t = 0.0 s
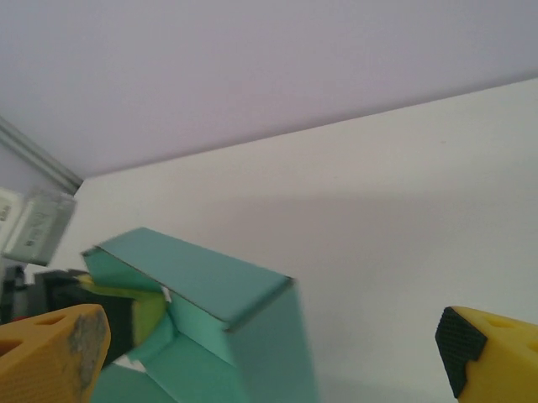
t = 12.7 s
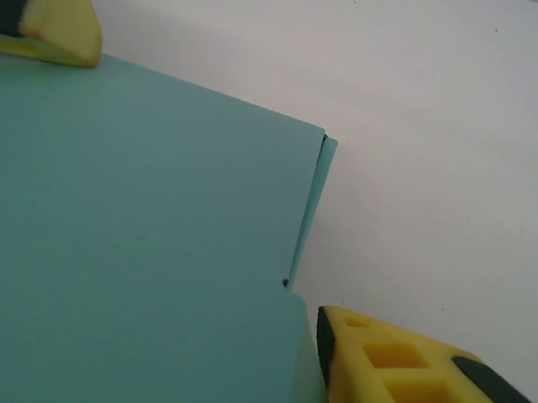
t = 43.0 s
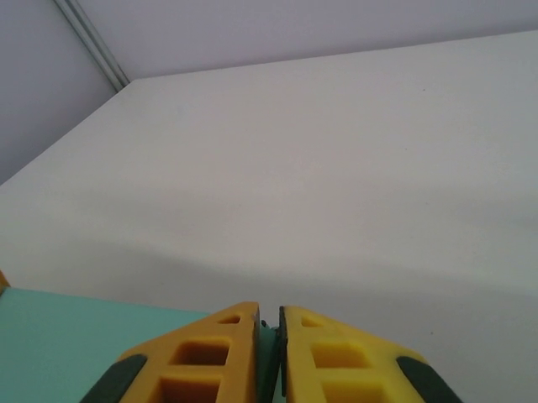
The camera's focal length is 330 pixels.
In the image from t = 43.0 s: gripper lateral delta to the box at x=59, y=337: 8 centimetres to the left
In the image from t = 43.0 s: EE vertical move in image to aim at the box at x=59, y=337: Down
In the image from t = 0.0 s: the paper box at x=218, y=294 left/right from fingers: 3 centimetres to the left
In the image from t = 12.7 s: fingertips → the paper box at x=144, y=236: 5 centimetres
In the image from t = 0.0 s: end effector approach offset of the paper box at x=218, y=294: 6 centimetres
